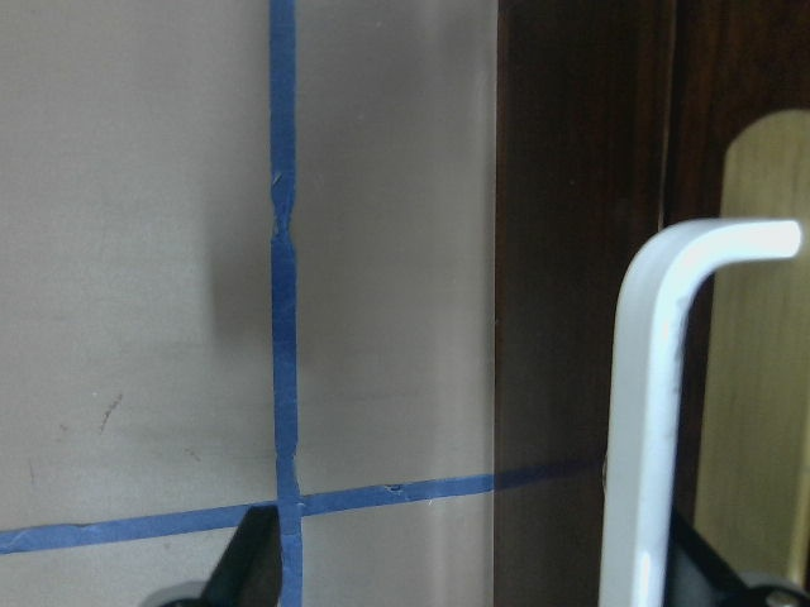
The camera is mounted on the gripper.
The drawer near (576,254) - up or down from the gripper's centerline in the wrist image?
up
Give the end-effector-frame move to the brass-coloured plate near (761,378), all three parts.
right by 6.4 cm; up by 4.5 cm; back by 3.0 cm
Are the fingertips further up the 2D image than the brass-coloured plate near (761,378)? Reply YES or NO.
NO
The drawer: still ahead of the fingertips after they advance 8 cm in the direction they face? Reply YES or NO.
NO
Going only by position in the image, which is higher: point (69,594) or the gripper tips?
the gripper tips
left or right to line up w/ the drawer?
right
